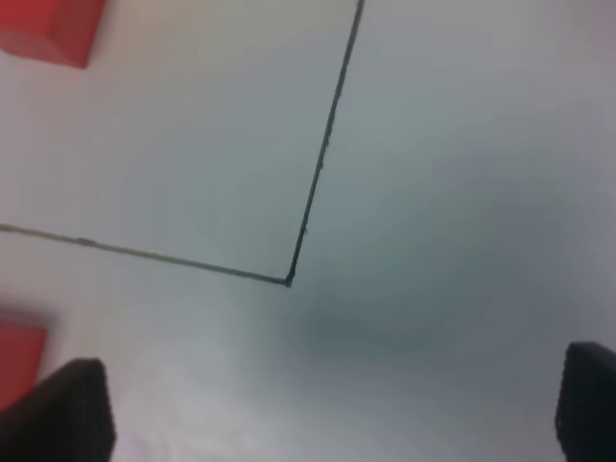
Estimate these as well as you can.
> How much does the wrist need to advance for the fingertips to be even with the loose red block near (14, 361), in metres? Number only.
0.116
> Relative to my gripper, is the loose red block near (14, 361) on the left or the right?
left
